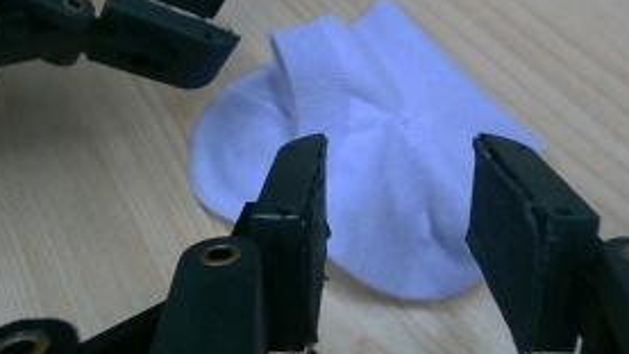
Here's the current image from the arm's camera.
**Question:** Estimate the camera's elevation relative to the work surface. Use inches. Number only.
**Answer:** 5.8

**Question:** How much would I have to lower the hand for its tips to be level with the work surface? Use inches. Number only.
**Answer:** 1.9

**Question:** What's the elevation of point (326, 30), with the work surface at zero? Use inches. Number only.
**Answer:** 1.2

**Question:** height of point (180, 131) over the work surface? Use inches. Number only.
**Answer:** 0.0

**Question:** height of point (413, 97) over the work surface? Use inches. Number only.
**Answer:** 0.6

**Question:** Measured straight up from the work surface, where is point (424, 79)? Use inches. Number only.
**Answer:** 0.6

